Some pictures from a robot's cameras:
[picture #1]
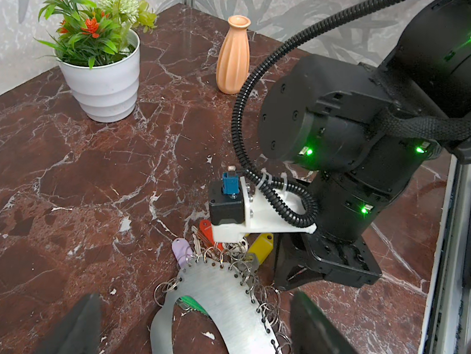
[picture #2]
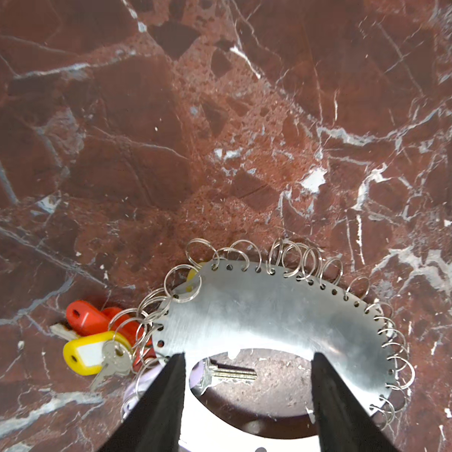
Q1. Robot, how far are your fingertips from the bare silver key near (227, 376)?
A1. 8.8 cm

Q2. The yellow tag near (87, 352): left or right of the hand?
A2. left

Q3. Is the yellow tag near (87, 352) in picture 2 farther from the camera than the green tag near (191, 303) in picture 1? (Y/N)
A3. N

